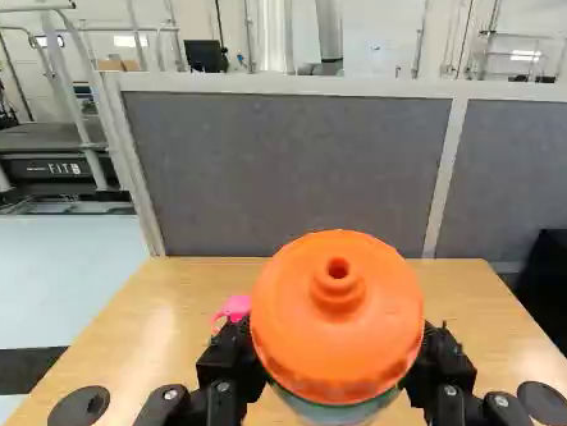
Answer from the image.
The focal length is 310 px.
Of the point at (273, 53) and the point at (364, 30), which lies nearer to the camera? point at (273, 53)
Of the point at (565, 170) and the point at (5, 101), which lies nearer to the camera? point at (565, 170)
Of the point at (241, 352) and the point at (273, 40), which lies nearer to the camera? point at (241, 352)
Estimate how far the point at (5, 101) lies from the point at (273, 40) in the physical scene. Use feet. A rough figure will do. 24
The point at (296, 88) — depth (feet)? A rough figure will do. 3
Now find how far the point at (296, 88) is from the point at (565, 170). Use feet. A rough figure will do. 3
